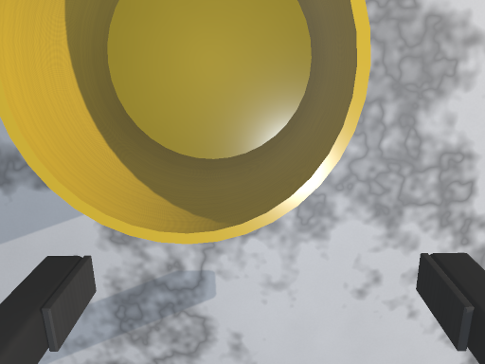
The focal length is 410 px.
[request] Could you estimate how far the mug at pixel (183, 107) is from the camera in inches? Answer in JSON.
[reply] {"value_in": 6.7}
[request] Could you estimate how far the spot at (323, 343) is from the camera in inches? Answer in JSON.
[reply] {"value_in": 8.2}
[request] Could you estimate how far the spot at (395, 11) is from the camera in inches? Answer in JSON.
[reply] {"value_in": 6.3}
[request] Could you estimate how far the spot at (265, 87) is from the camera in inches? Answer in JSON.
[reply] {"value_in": 6.6}
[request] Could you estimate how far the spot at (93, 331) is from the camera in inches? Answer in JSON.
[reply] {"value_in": 8.3}
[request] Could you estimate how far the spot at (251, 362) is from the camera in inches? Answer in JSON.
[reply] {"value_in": 8.4}
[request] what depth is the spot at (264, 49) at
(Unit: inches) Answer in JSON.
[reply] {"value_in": 6.4}
